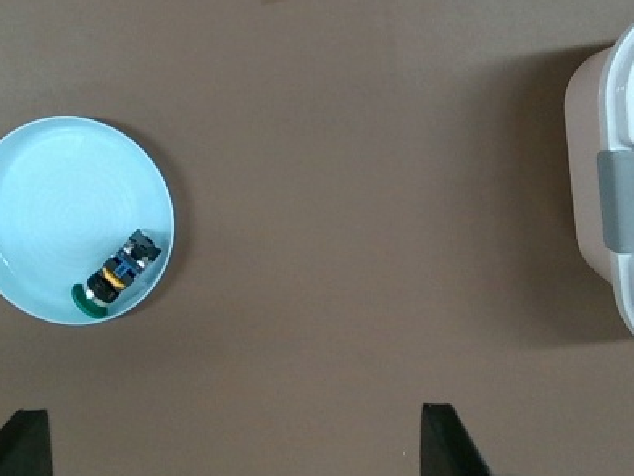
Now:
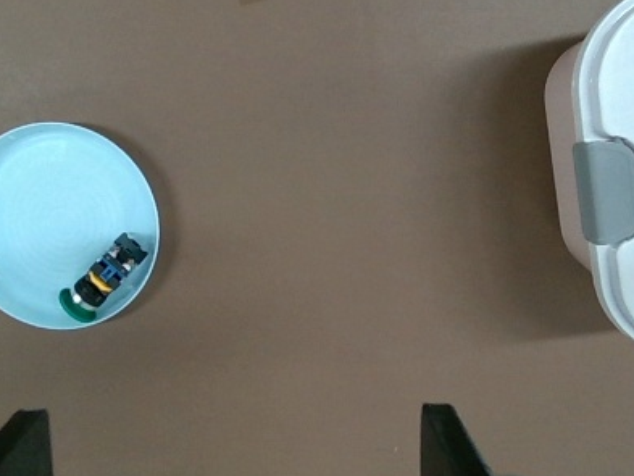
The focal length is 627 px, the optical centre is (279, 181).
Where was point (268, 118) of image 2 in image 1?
[286, 118]
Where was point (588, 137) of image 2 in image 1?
[613, 146]
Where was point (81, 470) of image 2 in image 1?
[87, 466]
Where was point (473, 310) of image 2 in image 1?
[486, 316]
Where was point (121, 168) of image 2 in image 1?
[137, 164]
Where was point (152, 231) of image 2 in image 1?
[166, 228]
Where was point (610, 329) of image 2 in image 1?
[628, 338]
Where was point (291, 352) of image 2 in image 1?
[302, 353]
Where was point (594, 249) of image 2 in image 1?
[615, 258]
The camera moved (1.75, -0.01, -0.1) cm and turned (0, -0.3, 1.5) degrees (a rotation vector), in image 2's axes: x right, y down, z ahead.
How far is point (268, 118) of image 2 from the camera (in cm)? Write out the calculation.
In image 1: (286, 118)
Lens distortion: small
With the camera's turn undone = (286, 118) rotated by (0, 0.3, -1.5) degrees = (288, 118)
Shift in x = 288 − 268 = 20 px
Pixels from centre = 288 − 279 = 9 px
Depth = (focal length × move right − pixels from centre × move ahead) / shift = (627 × 1.75 − 9 × (-0.1)) / 20 = (1097.25 − (-0.9)) / 20 = 1098.15 / 20 = 54.9 cm
